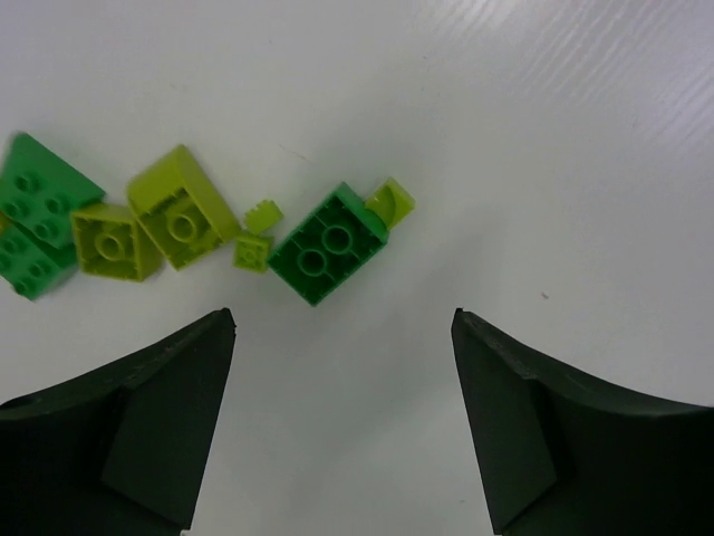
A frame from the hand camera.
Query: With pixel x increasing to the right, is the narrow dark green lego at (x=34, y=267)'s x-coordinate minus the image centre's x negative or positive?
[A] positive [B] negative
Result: [B]
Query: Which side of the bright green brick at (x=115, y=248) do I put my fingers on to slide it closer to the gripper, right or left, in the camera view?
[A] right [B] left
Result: [B]
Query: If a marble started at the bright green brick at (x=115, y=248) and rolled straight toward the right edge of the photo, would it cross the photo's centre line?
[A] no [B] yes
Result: [B]
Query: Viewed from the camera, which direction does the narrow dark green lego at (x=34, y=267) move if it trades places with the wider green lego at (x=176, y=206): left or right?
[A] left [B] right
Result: [B]
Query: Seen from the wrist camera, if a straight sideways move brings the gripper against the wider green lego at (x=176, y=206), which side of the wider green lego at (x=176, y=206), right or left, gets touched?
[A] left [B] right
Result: [B]
